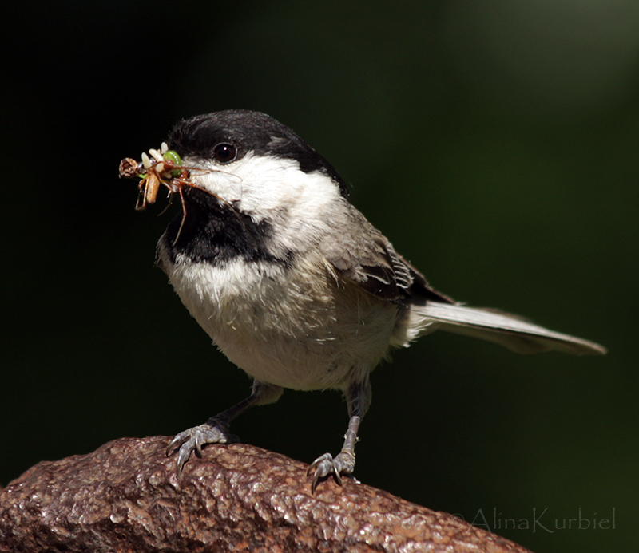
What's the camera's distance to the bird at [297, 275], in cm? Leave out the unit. 22.1
